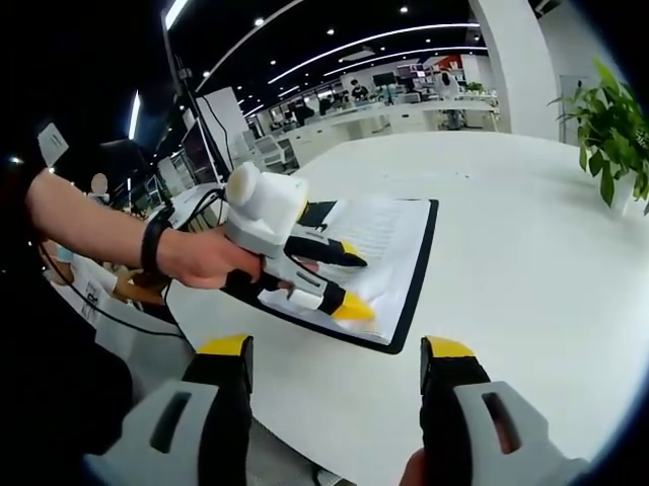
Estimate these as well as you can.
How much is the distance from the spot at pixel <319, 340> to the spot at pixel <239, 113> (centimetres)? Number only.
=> 517.5
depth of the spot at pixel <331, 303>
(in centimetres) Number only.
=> 20.9
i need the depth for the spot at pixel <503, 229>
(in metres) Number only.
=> 0.274
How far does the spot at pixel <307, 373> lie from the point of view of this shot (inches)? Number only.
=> 8.5
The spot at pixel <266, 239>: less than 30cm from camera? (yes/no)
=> yes
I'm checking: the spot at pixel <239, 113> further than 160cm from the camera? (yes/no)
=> yes
